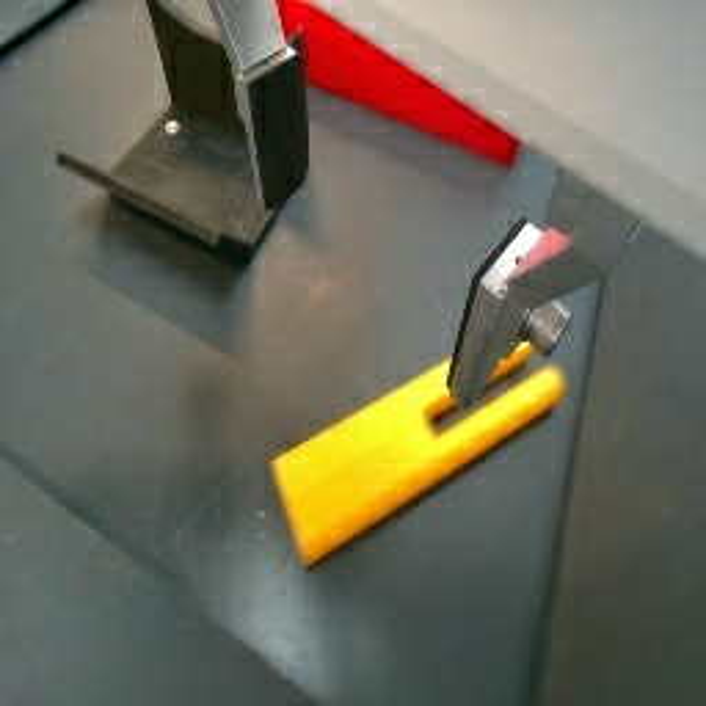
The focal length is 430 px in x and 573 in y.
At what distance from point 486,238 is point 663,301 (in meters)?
0.104

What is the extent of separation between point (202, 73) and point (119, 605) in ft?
0.857

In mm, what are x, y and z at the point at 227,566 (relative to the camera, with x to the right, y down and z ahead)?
(-54, 74, 198)

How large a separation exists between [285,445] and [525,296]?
14.8cm

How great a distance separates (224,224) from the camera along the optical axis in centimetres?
28.1

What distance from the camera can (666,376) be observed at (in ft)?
0.665

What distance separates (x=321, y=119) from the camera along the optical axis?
0.342 metres

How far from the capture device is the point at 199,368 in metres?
0.243

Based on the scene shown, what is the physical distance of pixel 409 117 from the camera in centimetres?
33.5

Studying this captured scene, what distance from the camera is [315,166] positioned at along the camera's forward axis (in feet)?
1.040

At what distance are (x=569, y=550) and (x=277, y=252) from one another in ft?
0.677

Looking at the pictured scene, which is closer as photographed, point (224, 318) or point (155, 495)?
point (155, 495)

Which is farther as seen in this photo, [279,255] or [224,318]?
[279,255]

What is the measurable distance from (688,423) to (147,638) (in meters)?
0.232

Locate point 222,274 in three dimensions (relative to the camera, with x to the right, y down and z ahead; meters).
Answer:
(-0.078, -0.037, 0.273)

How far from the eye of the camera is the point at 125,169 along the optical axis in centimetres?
30.3

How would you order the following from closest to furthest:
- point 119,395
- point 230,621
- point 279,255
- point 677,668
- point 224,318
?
point 677,668, point 230,621, point 119,395, point 224,318, point 279,255

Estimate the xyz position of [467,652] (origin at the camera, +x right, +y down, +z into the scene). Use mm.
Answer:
(53, 98, 185)

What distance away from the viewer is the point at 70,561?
7.00 inches

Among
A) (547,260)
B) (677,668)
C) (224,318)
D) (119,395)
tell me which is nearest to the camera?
(547,260)

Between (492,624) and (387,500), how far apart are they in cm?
6.1

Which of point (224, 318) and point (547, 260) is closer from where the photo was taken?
point (547, 260)

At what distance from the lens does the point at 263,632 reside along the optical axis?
7.36 inches
